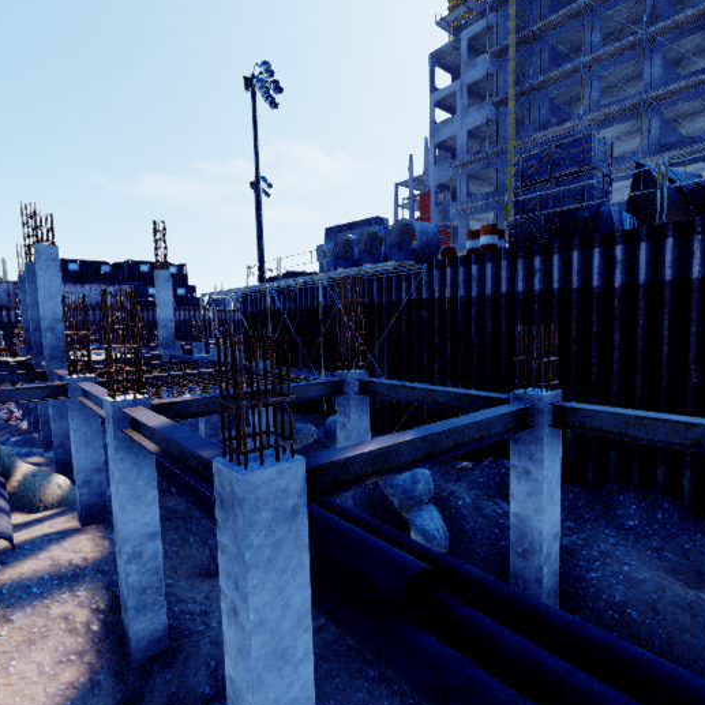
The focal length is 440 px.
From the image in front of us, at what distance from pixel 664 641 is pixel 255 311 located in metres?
21.6

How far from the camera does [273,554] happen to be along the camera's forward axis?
3.81 m

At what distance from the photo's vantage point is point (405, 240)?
1692cm

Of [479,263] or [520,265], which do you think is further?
[479,263]

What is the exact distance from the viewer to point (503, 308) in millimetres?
12088

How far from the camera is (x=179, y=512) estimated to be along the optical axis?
12855 millimetres

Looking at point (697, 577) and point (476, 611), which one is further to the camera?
point (697, 577)

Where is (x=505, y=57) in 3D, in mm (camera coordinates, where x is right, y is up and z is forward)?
(13179, 25166, 37156)

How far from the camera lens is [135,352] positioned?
8092mm

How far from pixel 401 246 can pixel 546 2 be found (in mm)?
32096

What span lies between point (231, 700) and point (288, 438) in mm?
2579

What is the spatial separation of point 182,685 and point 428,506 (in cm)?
579

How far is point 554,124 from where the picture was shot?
34.1 m

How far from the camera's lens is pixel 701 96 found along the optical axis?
26.5 meters

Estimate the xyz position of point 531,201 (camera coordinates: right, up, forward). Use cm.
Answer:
(514, 432, 1224)

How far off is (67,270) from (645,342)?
173 feet

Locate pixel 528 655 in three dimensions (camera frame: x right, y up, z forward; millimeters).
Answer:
(2128, -3653, 5015)

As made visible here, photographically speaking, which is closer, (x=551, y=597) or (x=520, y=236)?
(x=551, y=597)

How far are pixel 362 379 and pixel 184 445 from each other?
574 centimetres

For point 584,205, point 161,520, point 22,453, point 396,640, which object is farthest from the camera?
point 22,453

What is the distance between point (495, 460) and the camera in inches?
487

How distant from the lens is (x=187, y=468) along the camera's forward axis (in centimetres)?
542

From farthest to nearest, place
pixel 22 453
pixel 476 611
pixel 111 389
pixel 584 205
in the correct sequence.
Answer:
pixel 22 453
pixel 584 205
pixel 111 389
pixel 476 611
